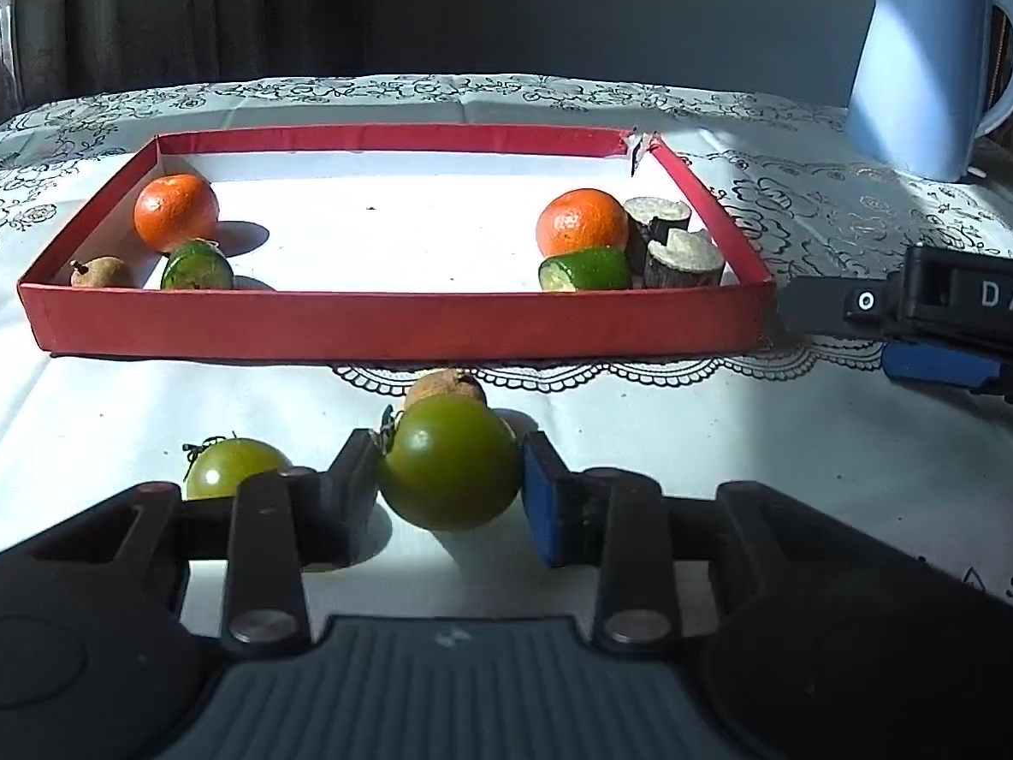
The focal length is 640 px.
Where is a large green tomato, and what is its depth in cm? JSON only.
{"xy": [452, 463], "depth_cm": 13.0}
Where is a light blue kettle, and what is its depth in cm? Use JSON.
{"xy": [918, 100], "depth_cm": 48.9}
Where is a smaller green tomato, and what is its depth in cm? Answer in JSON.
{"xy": [223, 463], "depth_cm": 15.4}
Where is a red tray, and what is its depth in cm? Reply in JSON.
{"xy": [409, 328], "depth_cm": 23.2}
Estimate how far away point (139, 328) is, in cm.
22.6
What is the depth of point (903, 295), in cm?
13.2
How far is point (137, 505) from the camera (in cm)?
8.6
